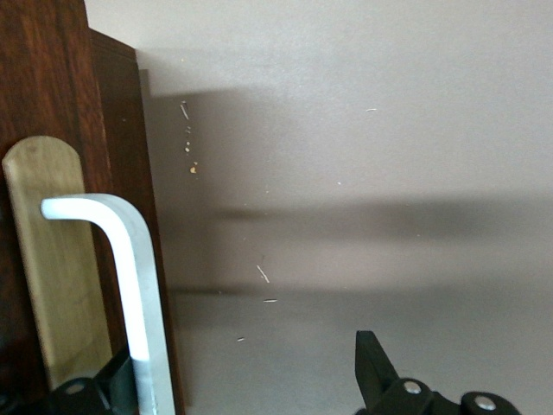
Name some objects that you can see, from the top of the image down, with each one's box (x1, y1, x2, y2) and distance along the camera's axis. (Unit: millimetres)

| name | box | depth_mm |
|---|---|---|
| dark brown wooden cabinet | [0, 0, 184, 414] | 145 |
| white metal handle | [41, 194, 175, 415] | 113 |

